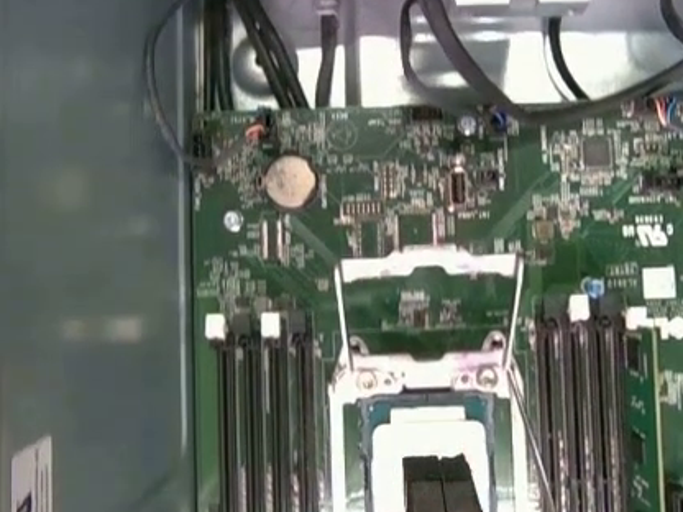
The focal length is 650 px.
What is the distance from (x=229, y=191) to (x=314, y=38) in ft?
0.25

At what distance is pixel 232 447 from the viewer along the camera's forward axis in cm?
26.1

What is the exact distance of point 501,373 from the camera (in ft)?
0.83

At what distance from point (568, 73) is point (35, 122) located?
0.20 meters

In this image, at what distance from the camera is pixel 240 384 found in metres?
0.26

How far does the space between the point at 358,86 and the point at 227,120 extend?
2.23 inches

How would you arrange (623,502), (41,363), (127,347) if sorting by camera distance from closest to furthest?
1. (41,363)
2. (127,347)
3. (623,502)

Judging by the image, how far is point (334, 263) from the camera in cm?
25.9

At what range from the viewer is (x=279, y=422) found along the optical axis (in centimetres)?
25.9

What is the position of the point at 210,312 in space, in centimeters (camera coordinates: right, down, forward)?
(-5.1, 2.2, 26.4)

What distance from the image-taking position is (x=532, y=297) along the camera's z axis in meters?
0.25

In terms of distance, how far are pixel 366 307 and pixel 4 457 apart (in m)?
0.14

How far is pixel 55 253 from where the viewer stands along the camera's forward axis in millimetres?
165

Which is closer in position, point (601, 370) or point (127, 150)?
point (127, 150)

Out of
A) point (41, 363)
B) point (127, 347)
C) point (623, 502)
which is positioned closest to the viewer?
point (41, 363)

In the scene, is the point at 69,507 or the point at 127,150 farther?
the point at 127,150

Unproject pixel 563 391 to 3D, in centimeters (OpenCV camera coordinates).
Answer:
(8.6, 5.3, 25.0)

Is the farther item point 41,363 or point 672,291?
point 672,291

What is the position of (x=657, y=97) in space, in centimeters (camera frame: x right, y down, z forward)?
(12.0, -6.0, 23.4)

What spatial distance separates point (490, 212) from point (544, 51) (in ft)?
0.25

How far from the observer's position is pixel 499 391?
25.1 cm

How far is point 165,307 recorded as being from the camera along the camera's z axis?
0.797 ft

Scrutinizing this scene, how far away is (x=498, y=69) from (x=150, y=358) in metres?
0.18
